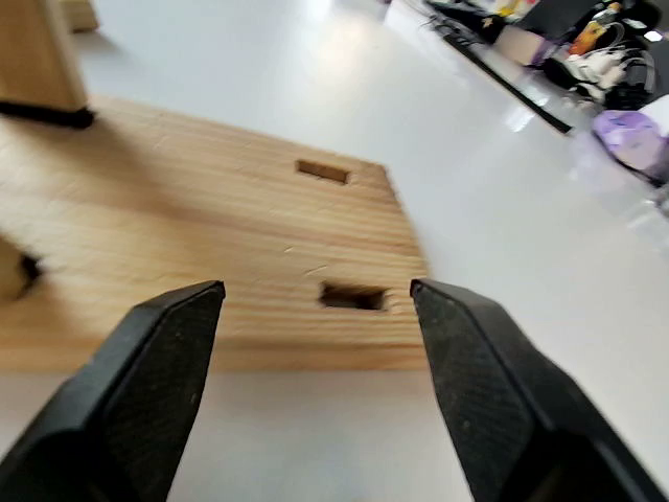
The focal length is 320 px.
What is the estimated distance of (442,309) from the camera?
0.260 ft

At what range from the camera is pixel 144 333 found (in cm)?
6.3

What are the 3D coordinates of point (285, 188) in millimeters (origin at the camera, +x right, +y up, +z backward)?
(-21, 39, -154)

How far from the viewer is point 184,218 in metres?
0.125

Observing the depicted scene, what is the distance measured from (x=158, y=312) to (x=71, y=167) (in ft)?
0.308

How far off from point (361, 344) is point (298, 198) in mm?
76

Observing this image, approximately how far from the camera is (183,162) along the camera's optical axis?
14.1 cm

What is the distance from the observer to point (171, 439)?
0.069 meters

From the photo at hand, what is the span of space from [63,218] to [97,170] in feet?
0.084

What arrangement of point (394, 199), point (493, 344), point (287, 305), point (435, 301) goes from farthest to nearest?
point (394, 199)
point (287, 305)
point (435, 301)
point (493, 344)

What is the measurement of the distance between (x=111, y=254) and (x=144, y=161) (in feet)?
0.159

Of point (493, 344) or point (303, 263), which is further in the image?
point (303, 263)

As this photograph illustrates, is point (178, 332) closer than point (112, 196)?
Yes

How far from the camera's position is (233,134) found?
0.161 m

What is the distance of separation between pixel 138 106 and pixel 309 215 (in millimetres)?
95

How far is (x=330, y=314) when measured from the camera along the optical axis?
0.397 ft

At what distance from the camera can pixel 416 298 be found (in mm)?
98

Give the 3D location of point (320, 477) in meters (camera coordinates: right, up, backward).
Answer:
(-0.003, -0.072, -0.110)

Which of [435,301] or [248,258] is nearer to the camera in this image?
[435,301]

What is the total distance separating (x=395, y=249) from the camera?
0.514 ft

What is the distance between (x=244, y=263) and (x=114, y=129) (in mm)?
85

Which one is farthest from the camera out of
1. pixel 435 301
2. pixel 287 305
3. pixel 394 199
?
pixel 394 199

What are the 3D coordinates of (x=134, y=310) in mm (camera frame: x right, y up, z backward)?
(-42, -9, -68)
